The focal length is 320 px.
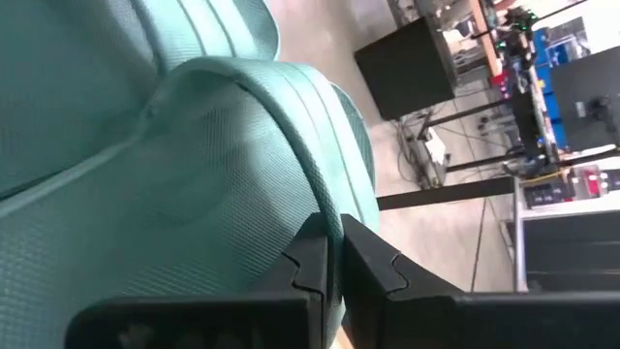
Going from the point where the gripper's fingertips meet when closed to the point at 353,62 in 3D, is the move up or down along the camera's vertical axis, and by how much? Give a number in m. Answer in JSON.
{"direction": "up", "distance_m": 0.806}

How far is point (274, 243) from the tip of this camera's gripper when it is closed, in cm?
3.2

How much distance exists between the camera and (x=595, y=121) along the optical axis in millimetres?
2054

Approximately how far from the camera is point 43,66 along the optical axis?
5.05 inches

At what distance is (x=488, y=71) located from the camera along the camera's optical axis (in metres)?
2.303

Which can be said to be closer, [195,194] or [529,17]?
[195,194]

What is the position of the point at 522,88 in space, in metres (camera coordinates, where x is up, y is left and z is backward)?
(0.619, -1.616, -2.344)

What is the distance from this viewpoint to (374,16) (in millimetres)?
2739

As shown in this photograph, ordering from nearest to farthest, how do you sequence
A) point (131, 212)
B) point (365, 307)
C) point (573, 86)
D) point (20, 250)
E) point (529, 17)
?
1. point (365, 307)
2. point (20, 250)
3. point (131, 212)
4. point (573, 86)
5. point (529, 17)

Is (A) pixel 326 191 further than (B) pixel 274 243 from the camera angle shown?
No

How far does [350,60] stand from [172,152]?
2.283m

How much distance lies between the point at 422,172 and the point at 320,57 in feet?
4.420

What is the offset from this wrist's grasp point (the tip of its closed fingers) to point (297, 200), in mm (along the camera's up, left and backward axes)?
(6, 15, -27)

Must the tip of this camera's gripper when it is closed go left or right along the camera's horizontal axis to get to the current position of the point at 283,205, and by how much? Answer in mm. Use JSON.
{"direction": "left", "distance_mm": 21}

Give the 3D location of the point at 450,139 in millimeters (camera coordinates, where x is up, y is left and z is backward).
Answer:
(325, -1454, -3185)

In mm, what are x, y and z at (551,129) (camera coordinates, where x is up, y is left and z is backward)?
(297, -1744, -2226)

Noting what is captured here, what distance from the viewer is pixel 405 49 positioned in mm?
2110

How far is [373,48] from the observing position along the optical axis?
2.218m

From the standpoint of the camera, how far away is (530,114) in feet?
7.296

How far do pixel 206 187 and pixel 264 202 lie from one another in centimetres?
2.6

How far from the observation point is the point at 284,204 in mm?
135

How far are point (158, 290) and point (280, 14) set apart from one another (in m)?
1.881

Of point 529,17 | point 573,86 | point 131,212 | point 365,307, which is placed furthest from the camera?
point 529,17

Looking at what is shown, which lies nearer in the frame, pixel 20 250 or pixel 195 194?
pixel 20 250

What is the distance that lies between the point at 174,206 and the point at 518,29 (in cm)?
300.5

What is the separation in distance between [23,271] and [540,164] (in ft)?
9.018

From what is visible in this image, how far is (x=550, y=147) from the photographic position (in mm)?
2123
